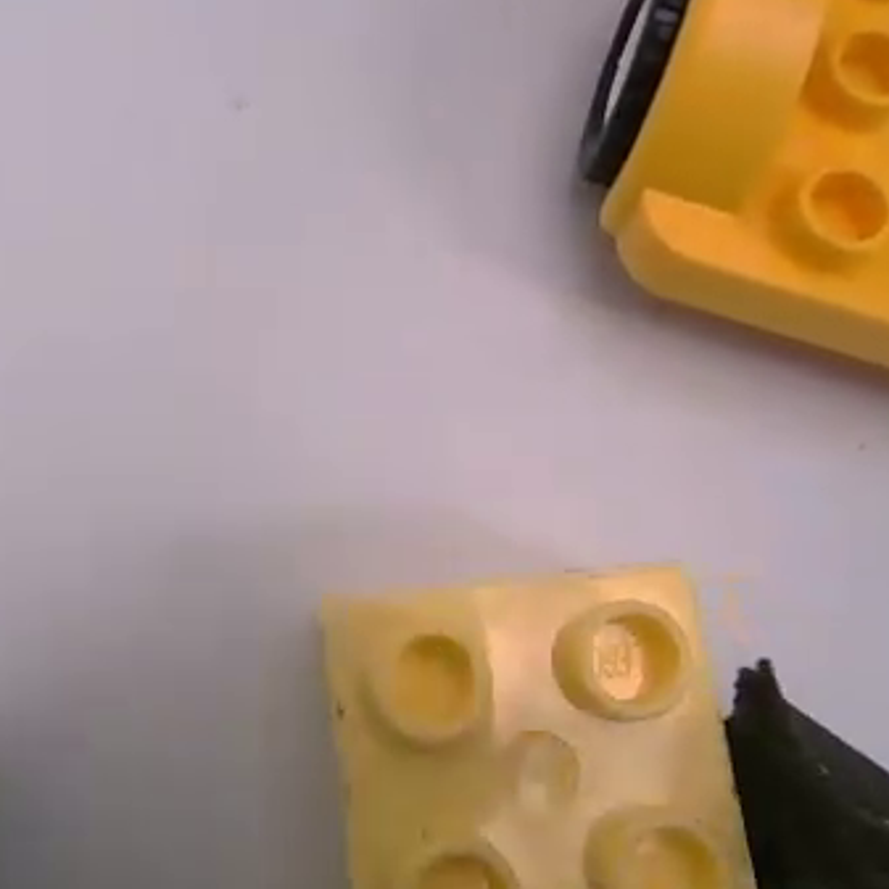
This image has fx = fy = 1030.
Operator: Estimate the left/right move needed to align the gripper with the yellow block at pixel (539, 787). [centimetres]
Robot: Approximately 1.6 centimetres right.
